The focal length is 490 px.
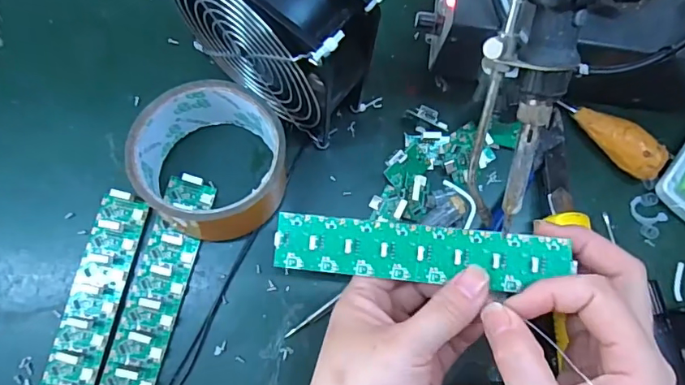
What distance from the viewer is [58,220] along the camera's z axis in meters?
0.317

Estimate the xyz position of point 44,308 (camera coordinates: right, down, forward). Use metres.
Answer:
(-0.186, 0.072, 0.306)

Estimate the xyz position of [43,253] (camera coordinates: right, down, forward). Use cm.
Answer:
(-19.2, 3.9, 31.5)

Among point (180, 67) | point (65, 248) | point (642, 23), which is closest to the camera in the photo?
point (642, 23)

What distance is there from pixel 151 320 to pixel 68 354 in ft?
0.156

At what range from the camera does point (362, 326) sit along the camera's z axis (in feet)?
0.802

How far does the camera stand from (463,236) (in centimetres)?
26.5

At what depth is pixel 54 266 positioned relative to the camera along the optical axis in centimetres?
31.4

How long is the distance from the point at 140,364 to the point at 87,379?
1.22 inches

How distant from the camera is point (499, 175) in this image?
336 mm

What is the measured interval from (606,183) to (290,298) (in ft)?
0.750

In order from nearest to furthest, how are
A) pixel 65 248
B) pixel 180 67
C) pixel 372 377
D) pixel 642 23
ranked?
pixel 372 377, pixel 642 23, pixel 65 248, pixel 180 67

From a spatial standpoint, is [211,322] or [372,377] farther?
[211,322]

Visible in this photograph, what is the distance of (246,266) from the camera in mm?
317

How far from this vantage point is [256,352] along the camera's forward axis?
30.6cm

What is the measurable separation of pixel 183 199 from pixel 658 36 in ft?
0.996

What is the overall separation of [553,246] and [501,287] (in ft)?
0.115

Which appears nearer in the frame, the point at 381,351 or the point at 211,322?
the point at 381,351

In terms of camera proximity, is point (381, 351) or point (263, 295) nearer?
point (381, 351)

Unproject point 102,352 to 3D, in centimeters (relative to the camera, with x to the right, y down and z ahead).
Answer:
(-14.5, 9.7, 29.8)

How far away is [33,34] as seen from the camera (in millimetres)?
349

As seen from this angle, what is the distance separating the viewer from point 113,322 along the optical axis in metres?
0.302

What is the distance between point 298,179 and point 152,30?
15.1cm
